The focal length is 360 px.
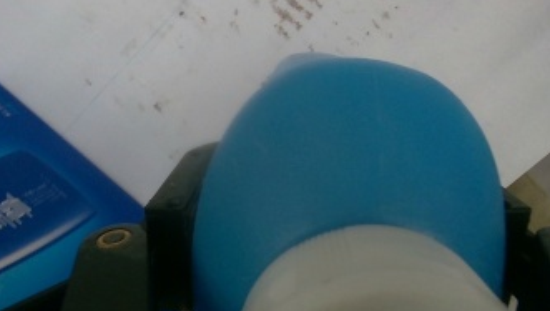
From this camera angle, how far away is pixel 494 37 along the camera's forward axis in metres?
0.281

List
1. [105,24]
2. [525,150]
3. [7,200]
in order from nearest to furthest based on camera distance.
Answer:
[7,200]
[105,24]
[525,150]

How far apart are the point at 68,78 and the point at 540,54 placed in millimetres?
382

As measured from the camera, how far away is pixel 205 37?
0.280m

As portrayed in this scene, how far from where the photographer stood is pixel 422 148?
0.071m

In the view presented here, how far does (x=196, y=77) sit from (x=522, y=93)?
0.270 m

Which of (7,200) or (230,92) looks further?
(230,92)

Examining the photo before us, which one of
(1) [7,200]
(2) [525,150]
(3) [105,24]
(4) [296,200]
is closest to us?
(4) [296,200]

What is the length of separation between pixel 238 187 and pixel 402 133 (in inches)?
1.37

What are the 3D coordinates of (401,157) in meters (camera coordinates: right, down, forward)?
(0.025, 0.000, 0.070)

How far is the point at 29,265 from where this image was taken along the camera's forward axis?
7.83 inches

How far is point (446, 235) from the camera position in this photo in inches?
2.66

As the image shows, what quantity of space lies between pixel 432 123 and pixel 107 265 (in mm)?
69

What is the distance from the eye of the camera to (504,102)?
0.295 metres

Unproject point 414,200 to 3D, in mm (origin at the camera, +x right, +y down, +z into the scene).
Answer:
(26, 8, 68)

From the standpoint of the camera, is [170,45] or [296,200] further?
[170,45]

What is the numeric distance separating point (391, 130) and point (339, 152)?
1.2 centimetres

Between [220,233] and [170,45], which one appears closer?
[220,233]

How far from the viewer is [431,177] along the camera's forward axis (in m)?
0.070

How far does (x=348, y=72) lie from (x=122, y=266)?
0.059 metres

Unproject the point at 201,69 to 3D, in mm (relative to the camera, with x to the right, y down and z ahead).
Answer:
(-58, -69, 287)

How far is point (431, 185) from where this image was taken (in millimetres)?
69

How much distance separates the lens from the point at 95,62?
286mm
